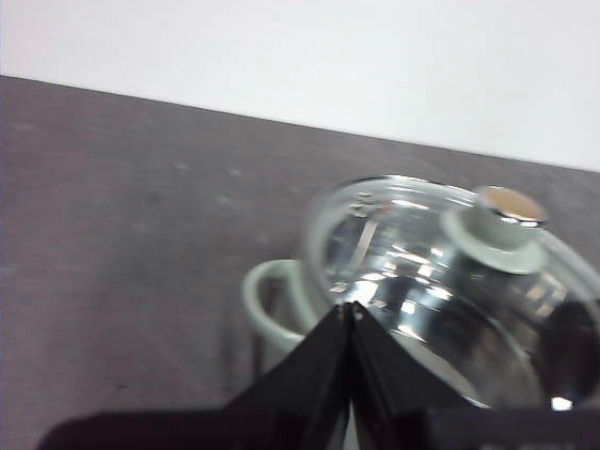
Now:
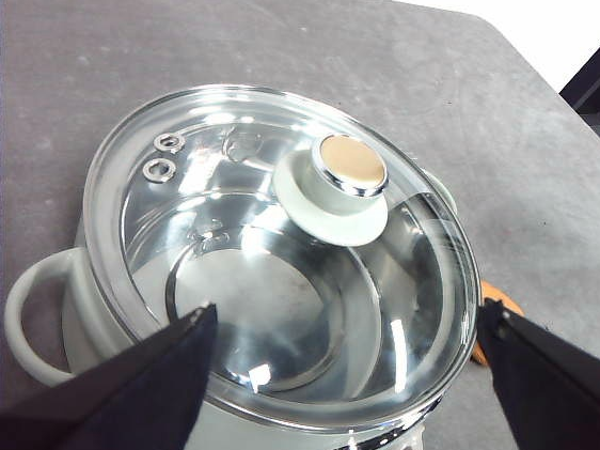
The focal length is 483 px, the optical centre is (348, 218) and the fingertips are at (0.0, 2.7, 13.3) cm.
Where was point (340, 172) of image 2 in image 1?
[503, 209]
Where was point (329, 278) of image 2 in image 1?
[480, 358]
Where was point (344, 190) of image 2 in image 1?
[506, 219]
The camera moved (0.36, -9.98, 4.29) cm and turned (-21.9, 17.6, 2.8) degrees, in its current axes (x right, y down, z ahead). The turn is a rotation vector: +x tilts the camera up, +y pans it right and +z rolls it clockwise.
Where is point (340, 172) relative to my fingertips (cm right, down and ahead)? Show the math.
Same point in image 1: (503, 209)
Lens distortion: small
Corrected for the turn = (503, 209) rotated by (21.9, -17.6, -2.8) degrees = (349, 13)
Parallax in y = 13 - 172 = -159 px
Pixels from centre = 13 - 218 = -205 px
Depth = (focal length * move down - pixels from centre * move ahead) / parallax = (483 * (-9.98) - (-205) * 4.29) / (-159) = (-4820.34 - (-879.45)) / (-159) = -3940.89 / (-159) = 24.8 cm
Right of the camera = (x - centre x) * depth / focal length = (340 - 348) * 24.8 / 483 = -0.4 cm
Down from the camera = (y - centre y) * depth / focal length = (172 - 218) * 24.8 / 483 = -2.4 cm
From the fingertips = (right, down, depth) - fingertips = (-0.4, -2.4, 24.8) - (0.0, 2.7, 13.3) = (-0.4, -5.1, 11.5) cm
Between the fingers? no
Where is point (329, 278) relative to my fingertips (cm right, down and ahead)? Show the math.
Same point in image 1: (480, 358)
Lens distortion: small
Corrected for the turn = (480, 358) rotated by (21.9, -17.6, -2.8) degrees = (327, 164)
Parallax in y = 164 - 278 = -114 px
Pixels from centre = 164 - 218 = -54 px
Depth = (focal length * move down - pixels from centre * move ahead) / parallax = (483 * (-9.98) - (-54) * 4.29) / (-114) = (-4820.34 - (-231.66)) / (-114) = -4588.68 / (-114) = 40.3 cm
Right of the camera = (x - centre x) * depth / focal length = (329 - 348) * 40.3 / 483 = -1.6 cm
Down from the camera = (y - centre y) * depth / focal length = (278 - 218) * 40.3 / 483 = 5.0 cm
From the fingertips = (right, down, depth) - fingertips = (-1.6, 5.0, 40.3) - (0.0, 2.7, 13.3) = (-1.6, 2.3, 27.0) cm
Between the fingers? no
